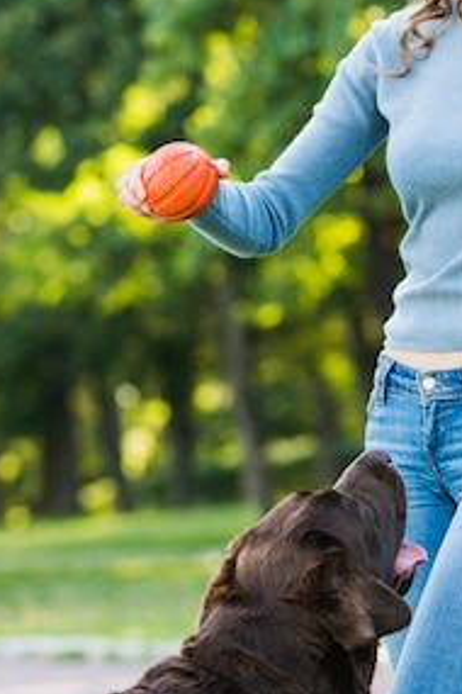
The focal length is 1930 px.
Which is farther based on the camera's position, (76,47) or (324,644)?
(76,47)

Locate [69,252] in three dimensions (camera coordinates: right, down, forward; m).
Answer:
(-2.31, -1.35, 27.84)

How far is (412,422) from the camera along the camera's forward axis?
396 centimetres

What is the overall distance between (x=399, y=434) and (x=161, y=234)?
23.8m

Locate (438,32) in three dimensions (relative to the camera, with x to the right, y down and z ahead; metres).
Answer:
(0.43, -0.65, 4.03)

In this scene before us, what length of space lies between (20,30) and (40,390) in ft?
88.5

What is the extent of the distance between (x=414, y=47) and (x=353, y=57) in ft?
0.66

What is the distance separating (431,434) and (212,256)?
2130 cm

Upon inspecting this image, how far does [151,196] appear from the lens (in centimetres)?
386

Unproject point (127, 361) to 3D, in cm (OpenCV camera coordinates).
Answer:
(-244, 35, 4575)

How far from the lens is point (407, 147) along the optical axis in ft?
12.8

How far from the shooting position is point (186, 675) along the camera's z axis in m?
3.70

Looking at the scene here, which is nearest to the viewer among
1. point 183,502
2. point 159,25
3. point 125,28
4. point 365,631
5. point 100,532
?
point 365,631

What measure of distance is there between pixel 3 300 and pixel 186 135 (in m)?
13.4

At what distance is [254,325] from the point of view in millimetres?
37457

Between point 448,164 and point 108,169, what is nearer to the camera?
point 448,164

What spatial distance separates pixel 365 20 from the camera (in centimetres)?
1762

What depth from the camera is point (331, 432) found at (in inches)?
1583

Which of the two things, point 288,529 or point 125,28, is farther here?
point 125,28

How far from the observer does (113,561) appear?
25.3m

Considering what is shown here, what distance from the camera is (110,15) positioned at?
912 inches

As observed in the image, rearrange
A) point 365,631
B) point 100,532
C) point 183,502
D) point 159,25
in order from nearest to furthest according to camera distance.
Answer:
1. point 365,631
2. point 159,25
3. point 100,532
4. point 183,502

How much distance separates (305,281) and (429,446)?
2669 cm
